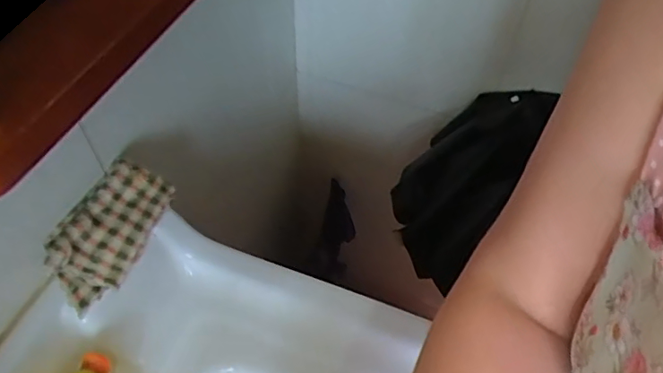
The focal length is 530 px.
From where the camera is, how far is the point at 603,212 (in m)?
0.237

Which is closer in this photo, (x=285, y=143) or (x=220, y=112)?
(x=220, y=112)

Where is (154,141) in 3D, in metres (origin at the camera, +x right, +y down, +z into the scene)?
(-0.284, -0.073, 0.844)

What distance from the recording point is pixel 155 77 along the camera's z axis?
27.67 inches

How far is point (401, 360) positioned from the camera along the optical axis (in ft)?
1.468

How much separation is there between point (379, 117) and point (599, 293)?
2.394 ft

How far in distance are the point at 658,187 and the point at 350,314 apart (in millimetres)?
313

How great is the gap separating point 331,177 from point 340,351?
0.612m

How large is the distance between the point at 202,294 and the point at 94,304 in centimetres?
9.5

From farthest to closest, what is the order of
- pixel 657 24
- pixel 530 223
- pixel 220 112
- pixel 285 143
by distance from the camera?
pixel 285 143 → pixel 220 112 → pixel 530 223 → pixel 657 24

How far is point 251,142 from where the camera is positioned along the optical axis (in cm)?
91.2

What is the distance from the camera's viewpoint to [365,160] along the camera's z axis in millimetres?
1036

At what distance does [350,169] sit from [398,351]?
617 mm

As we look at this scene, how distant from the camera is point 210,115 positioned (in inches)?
32.05

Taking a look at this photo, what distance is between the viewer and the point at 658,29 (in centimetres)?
19.7

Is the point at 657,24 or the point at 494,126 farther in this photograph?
the point at 494,126

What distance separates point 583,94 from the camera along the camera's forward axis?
247 mm

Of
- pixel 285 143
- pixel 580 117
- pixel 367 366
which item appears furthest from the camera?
pixel 285 143

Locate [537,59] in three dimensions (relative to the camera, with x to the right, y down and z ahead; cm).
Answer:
(24.6, -15.2, 62.9)

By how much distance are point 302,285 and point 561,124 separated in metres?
0.293

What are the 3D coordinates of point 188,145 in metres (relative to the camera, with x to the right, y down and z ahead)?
(-0.237, -0.068, 0.872)

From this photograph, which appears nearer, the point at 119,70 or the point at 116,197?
the point at 119,70

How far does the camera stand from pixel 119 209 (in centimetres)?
46.4
